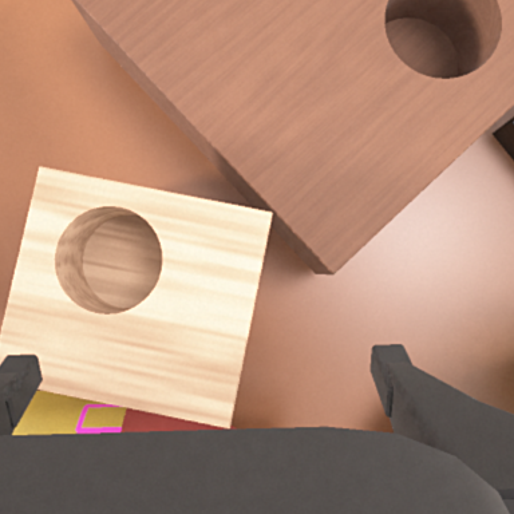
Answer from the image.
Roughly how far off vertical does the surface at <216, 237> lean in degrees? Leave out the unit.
90
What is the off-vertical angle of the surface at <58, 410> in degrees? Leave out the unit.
25
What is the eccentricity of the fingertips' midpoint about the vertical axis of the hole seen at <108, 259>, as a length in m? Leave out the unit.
0.040
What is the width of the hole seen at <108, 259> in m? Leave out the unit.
0.032
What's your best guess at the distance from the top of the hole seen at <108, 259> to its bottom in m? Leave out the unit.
0.027
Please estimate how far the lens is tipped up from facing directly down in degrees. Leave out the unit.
2
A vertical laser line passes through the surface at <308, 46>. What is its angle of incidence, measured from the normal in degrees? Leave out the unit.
0
